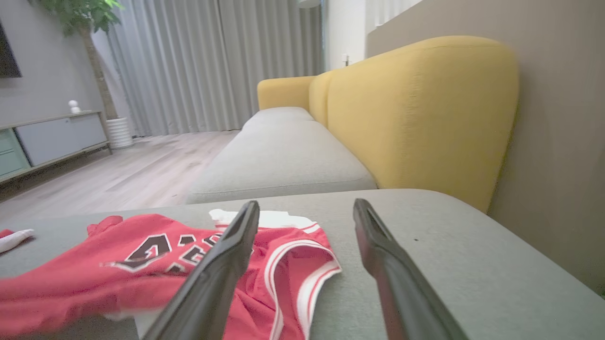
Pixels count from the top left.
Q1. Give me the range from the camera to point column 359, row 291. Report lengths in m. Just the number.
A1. 0.25

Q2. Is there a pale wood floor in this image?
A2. yes

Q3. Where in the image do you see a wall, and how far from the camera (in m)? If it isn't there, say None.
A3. column 557, row 118, 0.46 m

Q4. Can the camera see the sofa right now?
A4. yes

